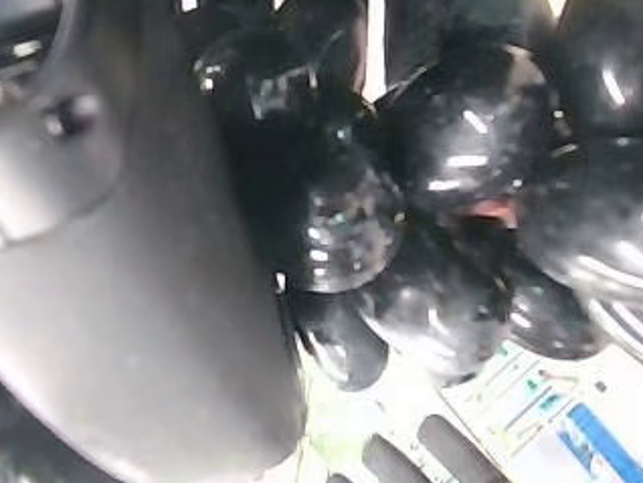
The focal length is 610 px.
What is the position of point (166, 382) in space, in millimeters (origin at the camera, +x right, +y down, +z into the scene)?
(-17, 15, 66)

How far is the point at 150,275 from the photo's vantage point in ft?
0.191

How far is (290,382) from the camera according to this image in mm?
84

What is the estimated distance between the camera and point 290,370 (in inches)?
3.29

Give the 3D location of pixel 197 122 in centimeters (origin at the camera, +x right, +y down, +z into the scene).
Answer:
(-1.3, -1.3, 6.2)

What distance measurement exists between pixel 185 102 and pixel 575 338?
0.066 meters

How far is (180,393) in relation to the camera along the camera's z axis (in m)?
0.068

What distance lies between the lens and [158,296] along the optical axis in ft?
0.196

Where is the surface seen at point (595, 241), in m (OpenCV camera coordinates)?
(0.030, 0.000, 0.073)

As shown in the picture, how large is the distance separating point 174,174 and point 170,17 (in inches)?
0.64

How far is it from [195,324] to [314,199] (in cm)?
2.0

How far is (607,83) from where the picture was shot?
0.076m

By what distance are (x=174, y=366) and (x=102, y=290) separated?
0.045 feet

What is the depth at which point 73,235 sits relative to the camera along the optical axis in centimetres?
5.1

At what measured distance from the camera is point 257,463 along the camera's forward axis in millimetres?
84

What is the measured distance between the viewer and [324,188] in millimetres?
72
